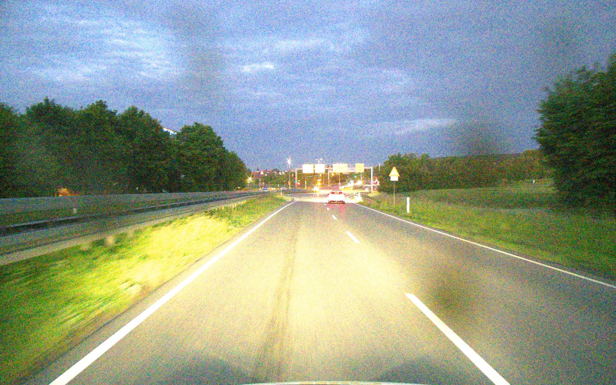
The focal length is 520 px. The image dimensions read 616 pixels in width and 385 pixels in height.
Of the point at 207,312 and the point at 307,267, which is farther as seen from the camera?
the point at 307,267

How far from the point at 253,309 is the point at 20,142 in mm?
45289

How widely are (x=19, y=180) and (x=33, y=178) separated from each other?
1.05 meters

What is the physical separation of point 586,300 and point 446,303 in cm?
208

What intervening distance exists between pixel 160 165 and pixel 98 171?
50.9 feet

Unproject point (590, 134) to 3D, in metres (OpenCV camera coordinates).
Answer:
(12.03, -2.28, 22.50)

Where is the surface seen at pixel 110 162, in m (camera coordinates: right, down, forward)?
(-25.35, -3.20, 64.70)

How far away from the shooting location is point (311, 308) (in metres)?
6.73

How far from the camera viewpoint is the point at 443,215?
28452 millimetres

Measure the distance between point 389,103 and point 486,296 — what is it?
3528cm

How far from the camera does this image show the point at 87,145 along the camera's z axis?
2501 inches

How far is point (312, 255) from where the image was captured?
12.2 metres

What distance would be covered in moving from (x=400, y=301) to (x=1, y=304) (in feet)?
15.9

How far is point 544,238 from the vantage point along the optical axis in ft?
53.9

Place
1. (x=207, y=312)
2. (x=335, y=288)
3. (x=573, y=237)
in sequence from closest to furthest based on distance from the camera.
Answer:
(x=207, y=312) < (x=335, y=288) < (x=573, y=237)

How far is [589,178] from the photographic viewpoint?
2296 cm

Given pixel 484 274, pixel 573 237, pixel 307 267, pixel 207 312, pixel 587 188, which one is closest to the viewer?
pixel 207 312

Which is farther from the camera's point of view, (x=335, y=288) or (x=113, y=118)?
(x=113, y=118)

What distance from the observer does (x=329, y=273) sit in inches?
374

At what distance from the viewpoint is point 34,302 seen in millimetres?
5635

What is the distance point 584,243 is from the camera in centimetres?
1423

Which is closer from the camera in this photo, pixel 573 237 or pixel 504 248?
pixel 504 248

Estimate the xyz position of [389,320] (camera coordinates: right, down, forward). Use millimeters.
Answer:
(913, 1488, 6200)
